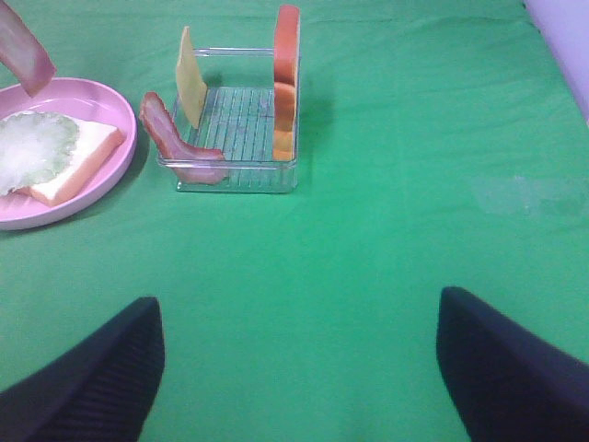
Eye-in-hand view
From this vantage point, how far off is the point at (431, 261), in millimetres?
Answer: roughly 419 mm
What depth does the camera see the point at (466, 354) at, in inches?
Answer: roughly 4.1 in
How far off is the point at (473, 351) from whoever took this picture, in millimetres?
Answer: roughly 100 mm
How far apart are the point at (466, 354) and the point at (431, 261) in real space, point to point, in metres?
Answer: roughly 0.327 m
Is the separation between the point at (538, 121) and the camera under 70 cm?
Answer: yes
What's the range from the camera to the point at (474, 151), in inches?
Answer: roughly 20.1 in
